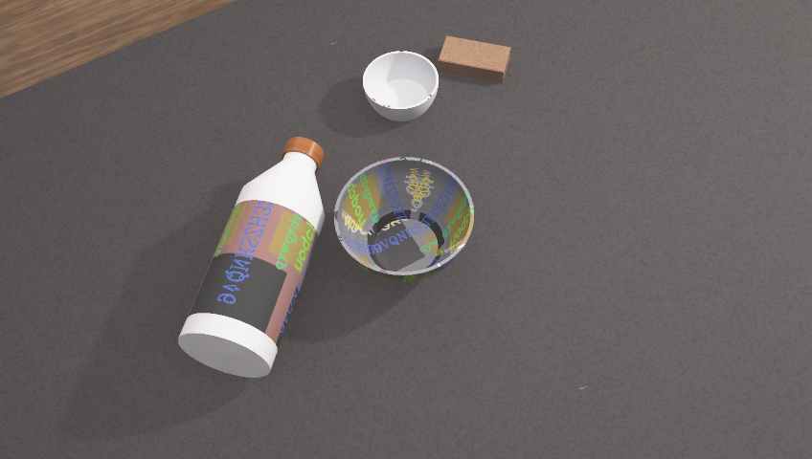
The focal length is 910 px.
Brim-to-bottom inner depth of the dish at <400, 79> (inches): 1.0in
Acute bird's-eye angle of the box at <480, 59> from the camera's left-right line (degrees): 15 degrees
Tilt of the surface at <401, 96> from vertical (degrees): 90 degrees
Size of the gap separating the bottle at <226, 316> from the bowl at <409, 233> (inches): 0.4in
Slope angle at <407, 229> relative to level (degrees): 0 degrees
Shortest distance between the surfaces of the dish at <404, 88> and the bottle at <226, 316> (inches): 2.6in
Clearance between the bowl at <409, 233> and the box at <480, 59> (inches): 5.1in
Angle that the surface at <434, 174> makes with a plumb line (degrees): 15 degrees
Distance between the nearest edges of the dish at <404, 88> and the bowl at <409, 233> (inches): 2.6in
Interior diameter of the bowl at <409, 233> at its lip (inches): 3.8in
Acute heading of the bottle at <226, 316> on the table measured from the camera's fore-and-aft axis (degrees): 17 degrees
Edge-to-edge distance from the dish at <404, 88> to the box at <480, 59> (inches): 0.6in
